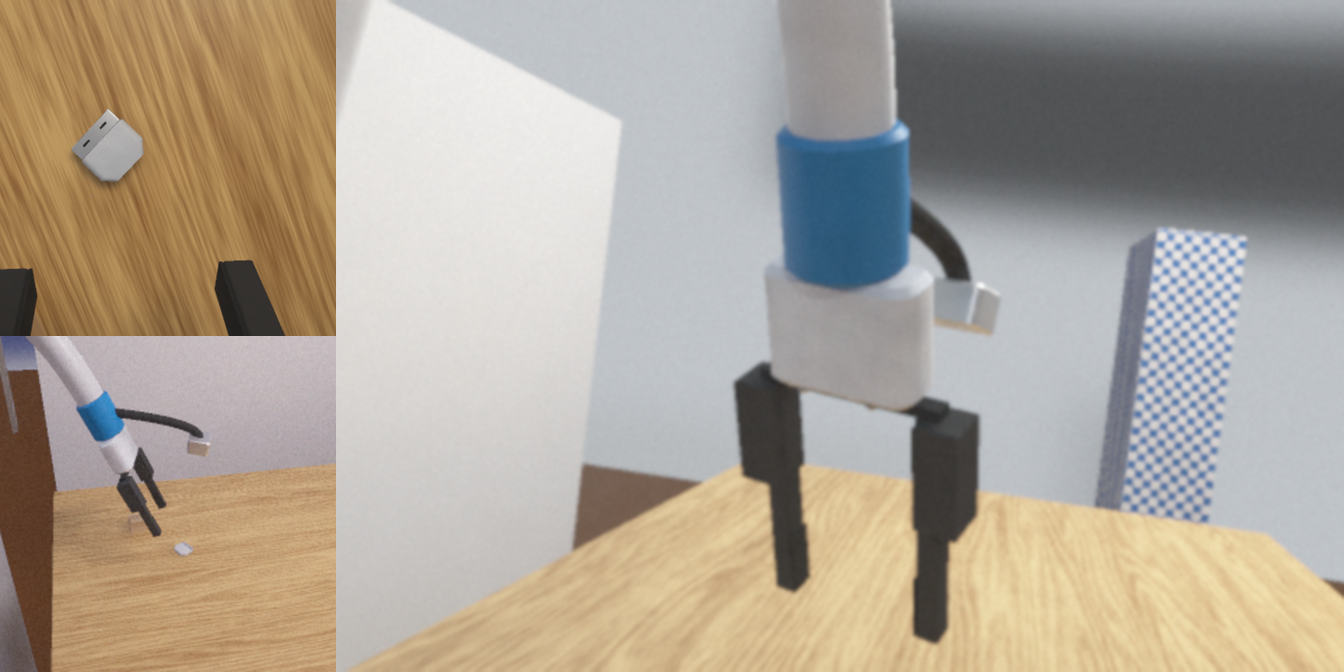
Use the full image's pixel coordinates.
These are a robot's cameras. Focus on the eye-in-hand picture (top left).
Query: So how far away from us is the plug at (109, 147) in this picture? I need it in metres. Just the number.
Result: 0.202
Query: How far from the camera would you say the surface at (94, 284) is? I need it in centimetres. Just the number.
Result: 22.0
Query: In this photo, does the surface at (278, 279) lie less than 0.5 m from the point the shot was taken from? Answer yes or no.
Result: Yes
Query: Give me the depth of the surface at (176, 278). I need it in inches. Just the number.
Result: 8.8
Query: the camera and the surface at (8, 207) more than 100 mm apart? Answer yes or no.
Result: Yes
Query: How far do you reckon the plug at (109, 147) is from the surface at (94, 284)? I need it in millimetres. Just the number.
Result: 78
